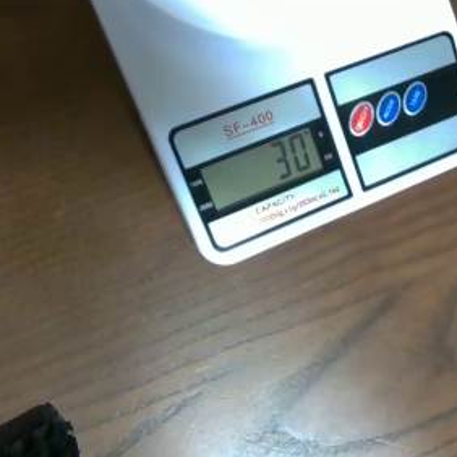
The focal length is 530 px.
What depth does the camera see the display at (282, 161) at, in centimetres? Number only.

23.0

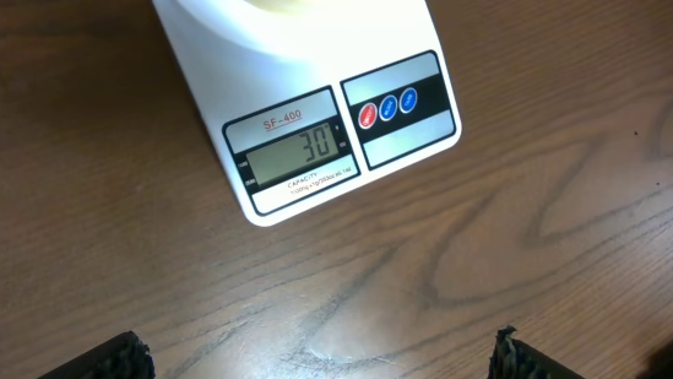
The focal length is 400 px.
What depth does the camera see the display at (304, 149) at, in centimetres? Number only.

22.9

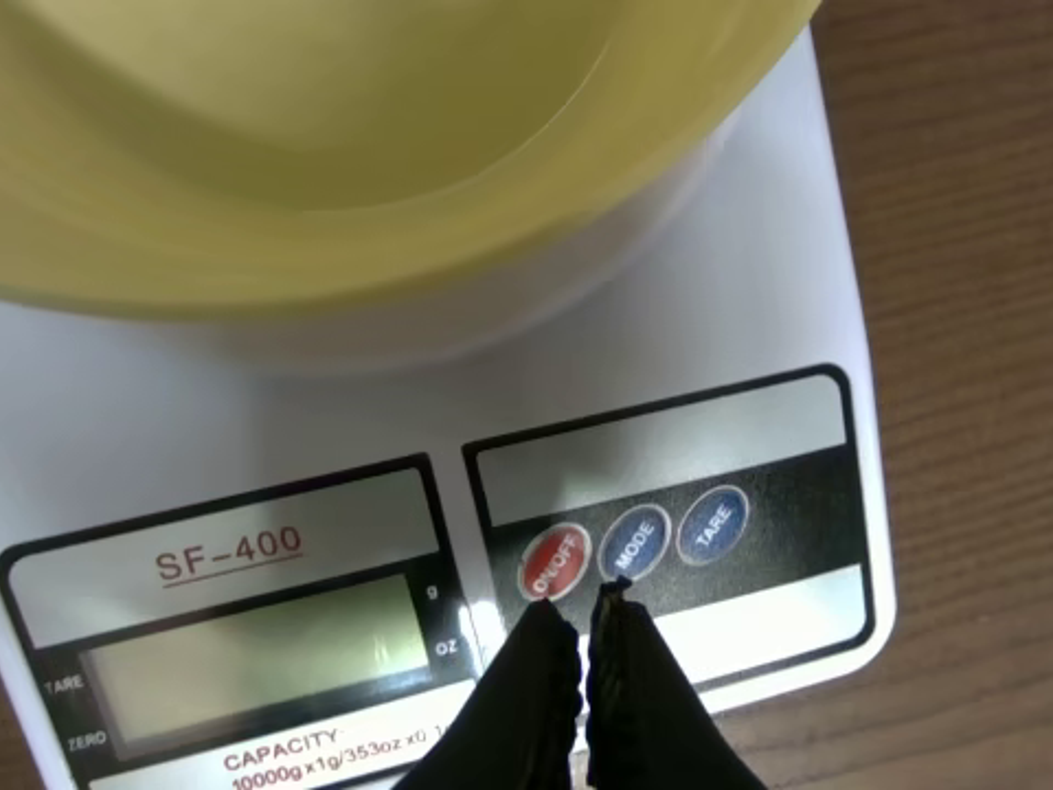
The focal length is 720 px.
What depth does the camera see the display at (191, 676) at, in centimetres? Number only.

11.5

